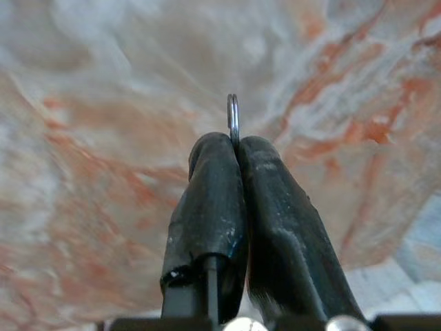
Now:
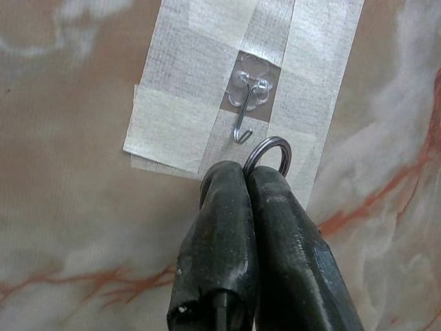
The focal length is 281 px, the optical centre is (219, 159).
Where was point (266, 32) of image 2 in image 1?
out of view
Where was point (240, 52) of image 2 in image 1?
out of view
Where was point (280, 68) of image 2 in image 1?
out of view
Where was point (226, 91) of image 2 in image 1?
out of view
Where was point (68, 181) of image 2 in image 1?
out of view
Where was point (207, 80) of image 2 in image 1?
out of view
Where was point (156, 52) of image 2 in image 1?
out of view
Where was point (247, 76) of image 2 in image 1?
out of view
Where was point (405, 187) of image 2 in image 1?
out of view
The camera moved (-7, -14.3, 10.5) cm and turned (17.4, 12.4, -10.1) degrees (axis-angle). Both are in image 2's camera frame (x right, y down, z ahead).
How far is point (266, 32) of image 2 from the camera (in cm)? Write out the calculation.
Same point in image 1: out of view, so can't triangulate
Depth ≈ 11.8 cm
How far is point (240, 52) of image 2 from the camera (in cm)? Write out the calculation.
Same point in image 1: out of view, so can't triangulate
Depth ≈ 11.7 cm
